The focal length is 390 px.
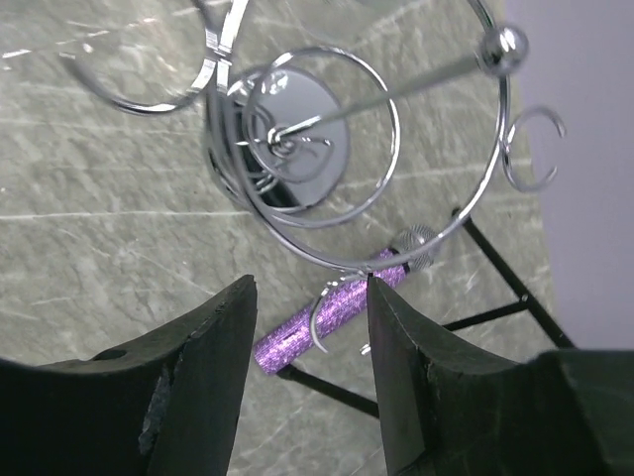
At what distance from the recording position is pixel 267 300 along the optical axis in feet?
1.377

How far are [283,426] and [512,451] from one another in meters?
0.463

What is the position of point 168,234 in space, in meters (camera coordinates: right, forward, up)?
(-0.149, 0.372, 0.001)

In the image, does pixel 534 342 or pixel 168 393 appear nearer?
pixel 168 393

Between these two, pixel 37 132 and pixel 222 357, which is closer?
pixel 222 357

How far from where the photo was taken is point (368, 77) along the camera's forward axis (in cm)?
41.9

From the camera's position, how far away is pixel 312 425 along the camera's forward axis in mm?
467

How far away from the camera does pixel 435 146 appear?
1.520 feet

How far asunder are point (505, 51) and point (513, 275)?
309 mm

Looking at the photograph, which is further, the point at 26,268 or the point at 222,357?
the point at 26,268

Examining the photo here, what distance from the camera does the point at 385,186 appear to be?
0.443m

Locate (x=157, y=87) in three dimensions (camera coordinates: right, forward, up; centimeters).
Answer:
(-15.1, 34.8, 13.3)

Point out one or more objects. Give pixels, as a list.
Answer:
- wine glass rack [288, 130]

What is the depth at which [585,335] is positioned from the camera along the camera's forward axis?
1.868ft

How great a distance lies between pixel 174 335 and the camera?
0.288ft

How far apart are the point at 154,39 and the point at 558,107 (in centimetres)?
44.8

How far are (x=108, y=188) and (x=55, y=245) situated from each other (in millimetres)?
66

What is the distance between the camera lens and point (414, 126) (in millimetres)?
449
